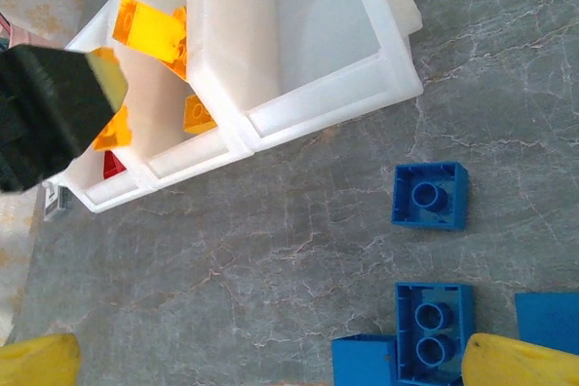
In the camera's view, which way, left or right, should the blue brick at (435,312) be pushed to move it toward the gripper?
left

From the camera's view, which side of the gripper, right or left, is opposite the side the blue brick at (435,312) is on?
left

